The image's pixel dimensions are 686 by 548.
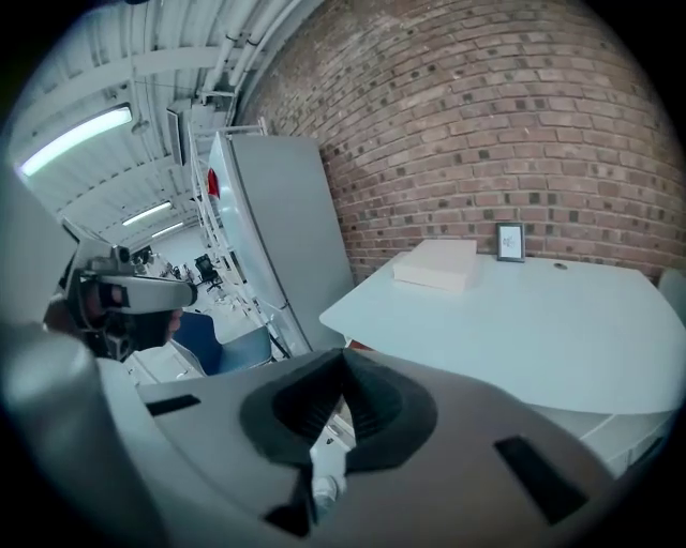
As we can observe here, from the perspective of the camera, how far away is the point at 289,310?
776 millimetres

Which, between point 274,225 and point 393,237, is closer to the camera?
point 274,225

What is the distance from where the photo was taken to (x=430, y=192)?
61.5cm

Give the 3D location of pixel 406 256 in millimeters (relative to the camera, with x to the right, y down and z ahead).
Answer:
(244, -59, 602)

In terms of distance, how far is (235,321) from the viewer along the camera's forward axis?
2.077 m

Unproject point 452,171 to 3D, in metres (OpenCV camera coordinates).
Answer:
(0.436, -0.399, 0.515)

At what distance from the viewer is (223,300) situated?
2683mm

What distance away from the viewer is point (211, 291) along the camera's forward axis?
11.922 feet

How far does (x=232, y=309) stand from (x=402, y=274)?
8.618 ft

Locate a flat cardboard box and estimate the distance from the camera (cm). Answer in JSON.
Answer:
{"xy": [437, 263], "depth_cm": 48.5}

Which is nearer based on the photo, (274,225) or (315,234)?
(274,225)

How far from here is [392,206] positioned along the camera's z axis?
0.762 metres

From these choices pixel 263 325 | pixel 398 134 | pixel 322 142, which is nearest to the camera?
pixel 398 134

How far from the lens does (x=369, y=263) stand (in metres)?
1.039

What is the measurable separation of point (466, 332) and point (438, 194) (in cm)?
57.0

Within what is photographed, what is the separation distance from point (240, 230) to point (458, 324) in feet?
2.846

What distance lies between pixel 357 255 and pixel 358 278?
18.9cm

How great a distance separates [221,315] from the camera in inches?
92.87
